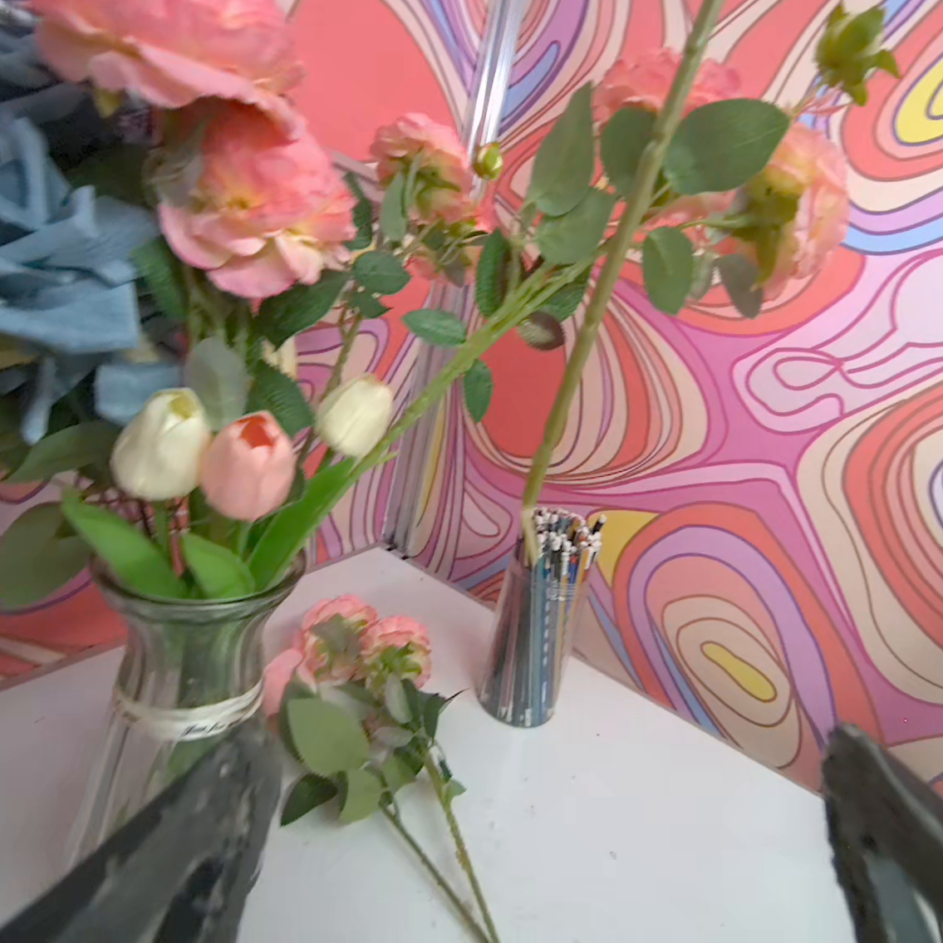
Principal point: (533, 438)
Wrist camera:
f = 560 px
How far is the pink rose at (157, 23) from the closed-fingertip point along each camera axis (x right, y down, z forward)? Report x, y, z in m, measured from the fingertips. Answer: (-0.106, -0.157, 0.059)
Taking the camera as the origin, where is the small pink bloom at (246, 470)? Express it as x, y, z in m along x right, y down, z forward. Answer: (-0.113, 0.012, 0.213)
